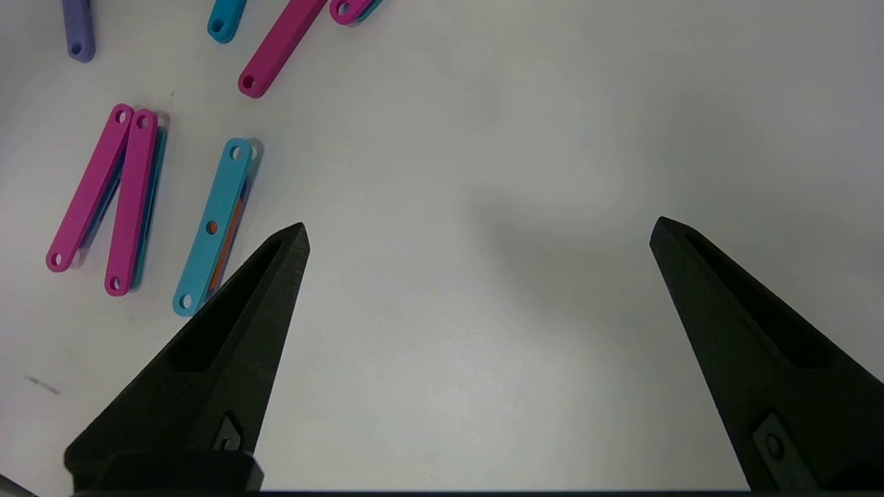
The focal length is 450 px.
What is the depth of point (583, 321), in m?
0.234
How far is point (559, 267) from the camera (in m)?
0.240
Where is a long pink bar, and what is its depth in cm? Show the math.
Position in the image: (84, 206)
Edges: (55, 271), (129, 106)
Span in the image = √((129 − 55)² + (271 − 106)²) = 181 px
Real span ≈ 12.9 cm
Depth = focal length × real span / span in the image = 450 × 12.9 / 181 = 32.1 cm
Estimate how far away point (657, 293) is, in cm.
22.7
